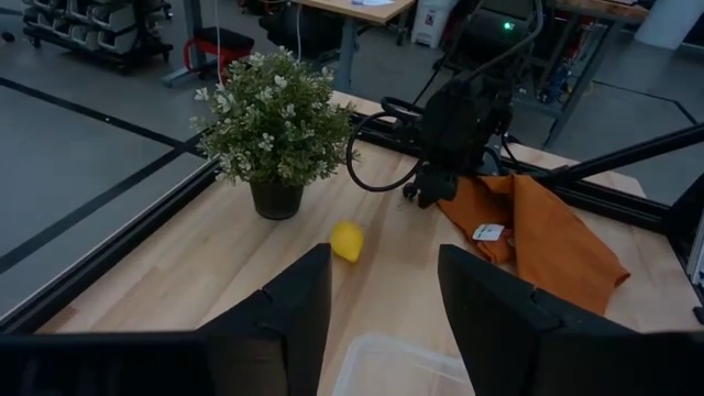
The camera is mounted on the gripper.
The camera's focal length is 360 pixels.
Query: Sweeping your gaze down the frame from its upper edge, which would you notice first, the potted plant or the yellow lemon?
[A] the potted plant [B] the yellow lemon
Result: A
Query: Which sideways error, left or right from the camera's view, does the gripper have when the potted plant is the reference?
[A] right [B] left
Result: A
